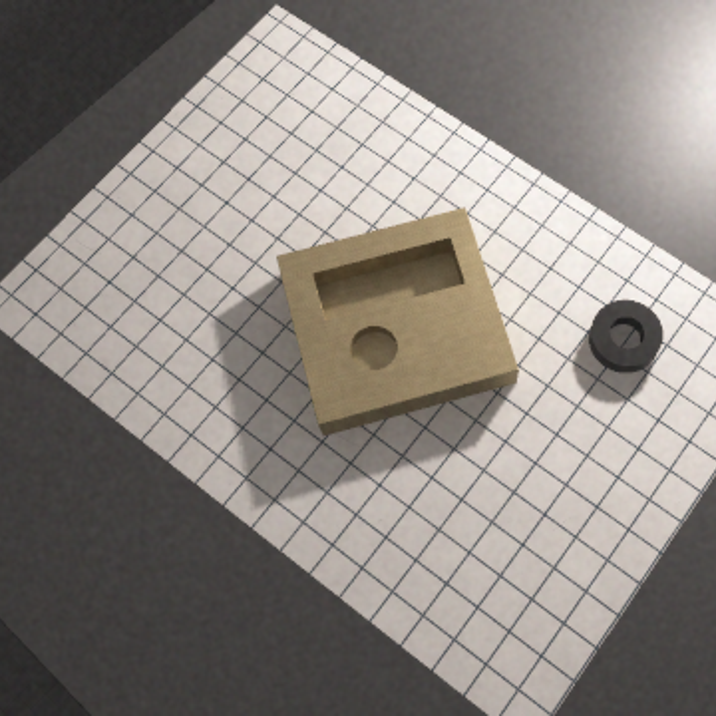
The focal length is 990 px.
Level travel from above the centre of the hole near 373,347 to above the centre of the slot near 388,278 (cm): 7.0 centimeters
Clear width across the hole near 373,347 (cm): 4.3 centimeters
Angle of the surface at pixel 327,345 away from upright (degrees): 90 deg
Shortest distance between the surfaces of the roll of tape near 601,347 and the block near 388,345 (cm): 7.7 centimeters
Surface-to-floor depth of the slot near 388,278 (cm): 3.0 centimeters
